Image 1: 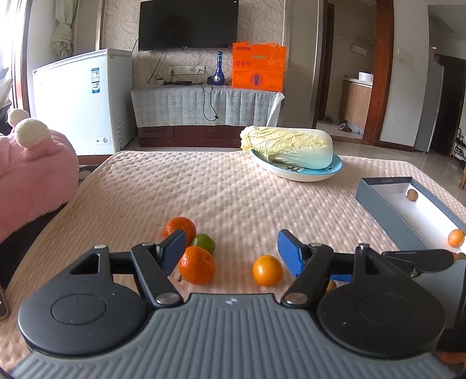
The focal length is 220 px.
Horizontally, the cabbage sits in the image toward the right.
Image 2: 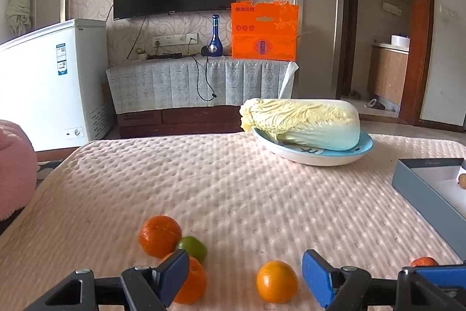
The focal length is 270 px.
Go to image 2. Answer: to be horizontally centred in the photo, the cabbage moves left.
